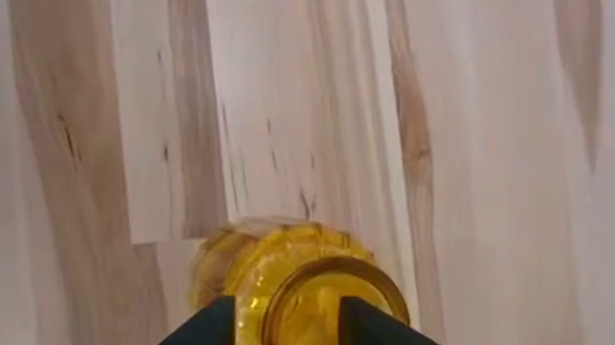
Estimate the sideways and vertical offset of the yellow vase from the gripper's line of sight. I need it in mm. No need to be exact. Spell it out. left: two millimetres; up: ten millimetres
What is the distance between the camera and the yellow vase? I need it in mm. No need to be exact. Spell it out. one hundred fourteen millimetres
